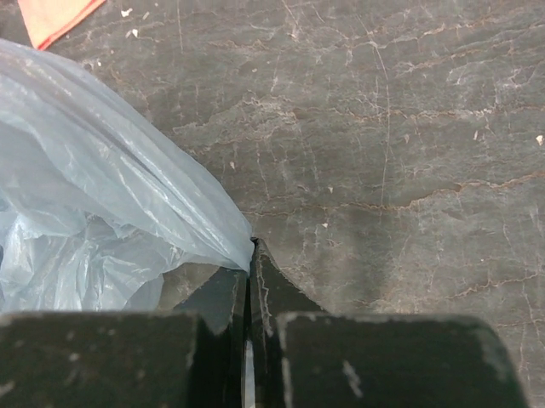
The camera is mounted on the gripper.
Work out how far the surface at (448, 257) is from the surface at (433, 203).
Approximately 33 millimetres.

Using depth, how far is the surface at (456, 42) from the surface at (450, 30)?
I'd say 10 millimetres.

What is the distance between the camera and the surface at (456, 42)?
Looks like 244 millimetres.

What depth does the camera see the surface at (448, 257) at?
Close to 221 millimetres.

